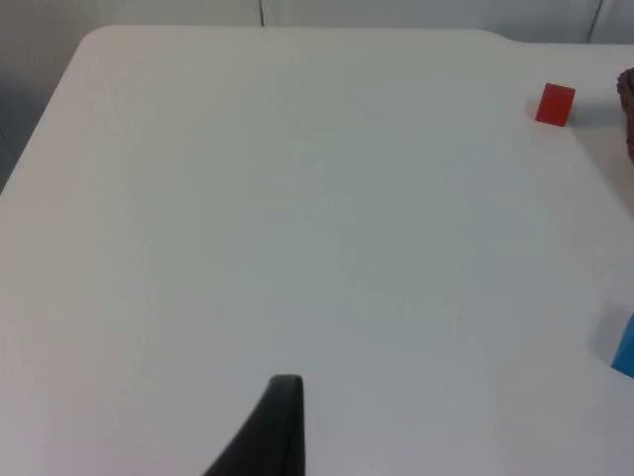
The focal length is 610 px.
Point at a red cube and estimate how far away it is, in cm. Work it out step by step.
Position in the image: (555, 104)
Endpoints: (549, 123), (560, 85)
Apparent size = √((560 - 549)² + (123 - 85)²) = 40 px
Actual size ≈ 3.8 cm
Depth = focal length × actual size / apparent size = 610 × 3.8 / 40 = 58.0 cm
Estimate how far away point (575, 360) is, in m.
0.45
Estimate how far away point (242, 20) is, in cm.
73.9
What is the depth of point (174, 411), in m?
0.42
